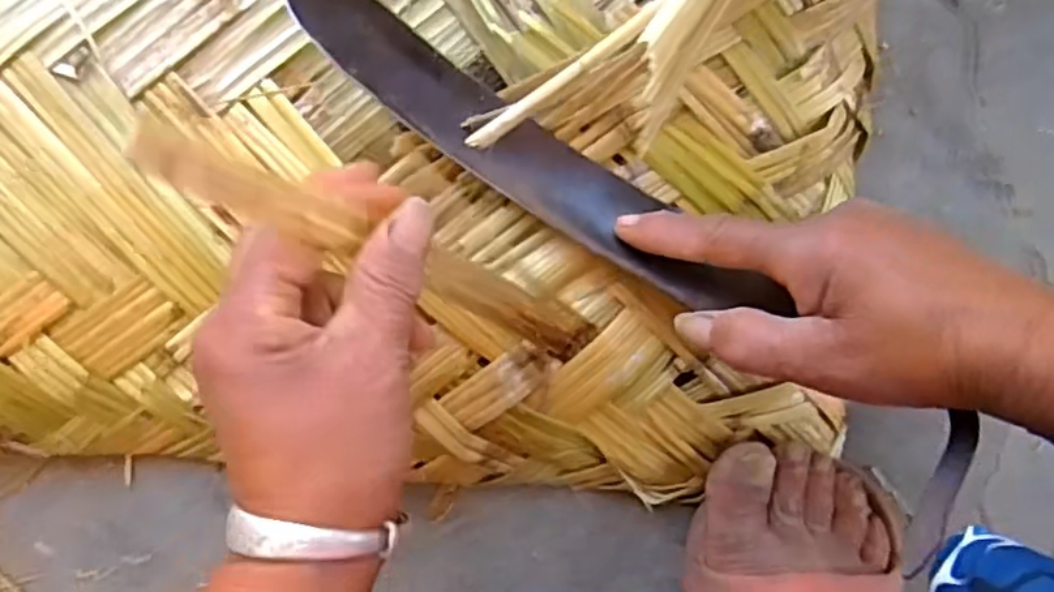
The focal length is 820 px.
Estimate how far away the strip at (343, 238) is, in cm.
28.9
